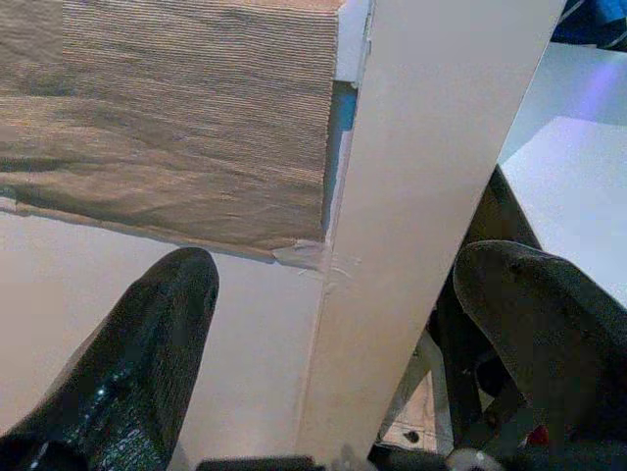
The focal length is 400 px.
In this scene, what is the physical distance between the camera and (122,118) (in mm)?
264

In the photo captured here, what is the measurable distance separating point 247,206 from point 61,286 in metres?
0.261

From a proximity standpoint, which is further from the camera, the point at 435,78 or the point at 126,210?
the point at 126,210

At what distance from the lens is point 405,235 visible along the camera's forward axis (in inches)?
11.25

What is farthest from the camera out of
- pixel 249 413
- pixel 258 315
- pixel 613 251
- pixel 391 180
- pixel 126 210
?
pixel 249 413

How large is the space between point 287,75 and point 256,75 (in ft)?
0.062

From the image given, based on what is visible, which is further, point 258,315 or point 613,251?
point 258,315

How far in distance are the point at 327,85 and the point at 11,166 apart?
26.2 centimetres

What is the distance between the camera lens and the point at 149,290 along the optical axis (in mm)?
74

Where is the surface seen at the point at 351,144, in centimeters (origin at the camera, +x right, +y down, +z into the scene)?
(2.4, -5.6, 25.0)

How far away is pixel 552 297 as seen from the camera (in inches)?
2.86

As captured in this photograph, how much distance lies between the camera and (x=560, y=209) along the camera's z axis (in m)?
0.229

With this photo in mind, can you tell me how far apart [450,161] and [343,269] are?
120 millimetres

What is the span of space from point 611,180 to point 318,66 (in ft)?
0.709

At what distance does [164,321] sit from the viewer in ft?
0.227

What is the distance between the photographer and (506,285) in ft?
0.281

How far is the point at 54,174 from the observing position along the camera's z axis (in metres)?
0.307

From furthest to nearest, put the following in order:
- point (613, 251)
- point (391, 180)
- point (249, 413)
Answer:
point (249, 413)
point (391, 180)
point (613, 251)

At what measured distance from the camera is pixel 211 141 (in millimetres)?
262

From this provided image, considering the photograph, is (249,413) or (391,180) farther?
(249,413)

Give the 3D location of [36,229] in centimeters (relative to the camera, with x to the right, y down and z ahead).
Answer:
(-25.8, -0.4, 36.8)

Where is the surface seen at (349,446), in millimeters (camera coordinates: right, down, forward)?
(47, 276, 511)

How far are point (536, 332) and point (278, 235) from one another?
244mm
